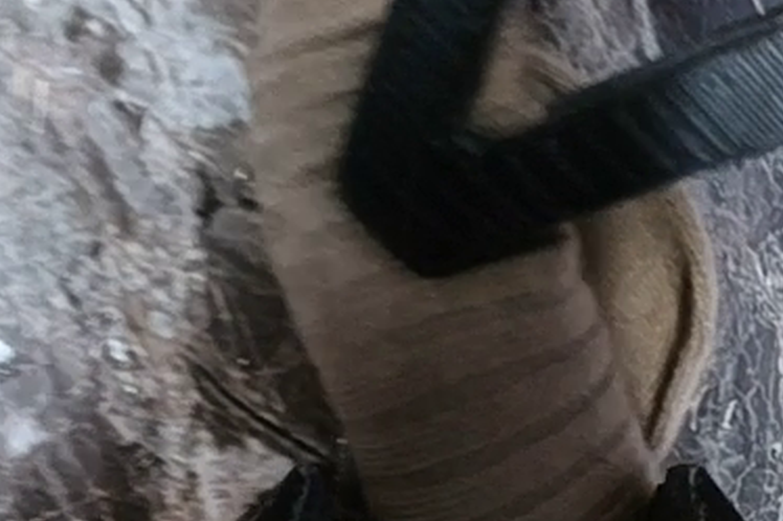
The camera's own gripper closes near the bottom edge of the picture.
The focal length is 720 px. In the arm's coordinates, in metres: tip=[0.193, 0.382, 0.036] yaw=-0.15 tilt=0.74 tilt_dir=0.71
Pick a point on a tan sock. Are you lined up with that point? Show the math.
Tan sock: at (509, 446)
Going straight down, the gripper lands at: (495, 504)
Offset right in the image ≈ -0.001 m
Offset up in the image ≈ 0.009 m
Image right, in the arm's axes = (cos(yaw), sin(yaw)) = (cos(-0.15), sin(-0.15)) = (0.989, -0.149)
Image up, in the arm's axes = (-sin(yaw), cos(yaw)) = (0.149, 0.989)
Move = offset right · image right + offset up · image up = -0.001 · (0.989, -0.149) + 0.009 · (0.149, 0.989) = (0.000, 0.009) m
Target = tip + move = (0.193, 0.382) + (0.000, 0.009) = (0.193, 0.391) m
Length of the move = √(0.000² + 0.009²) = 0.009 m
Lined up (within 0.02 m)? 0.009 < 0.02, so yes
